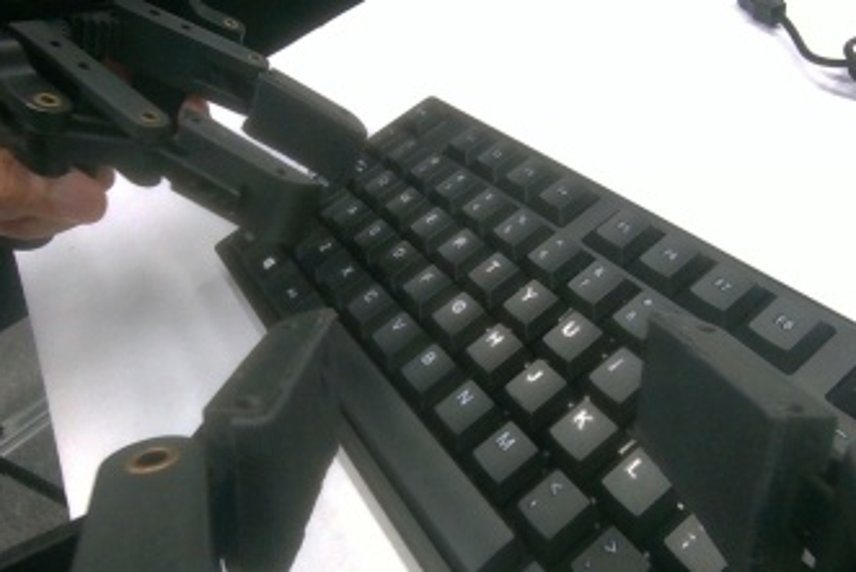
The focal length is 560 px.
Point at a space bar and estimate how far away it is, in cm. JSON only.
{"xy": [469, 531], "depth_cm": 14.2}
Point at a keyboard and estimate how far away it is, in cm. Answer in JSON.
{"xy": [495, 273], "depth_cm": 19.0}
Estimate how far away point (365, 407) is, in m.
0.176
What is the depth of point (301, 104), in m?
0.194
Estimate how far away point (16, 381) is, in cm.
123.8
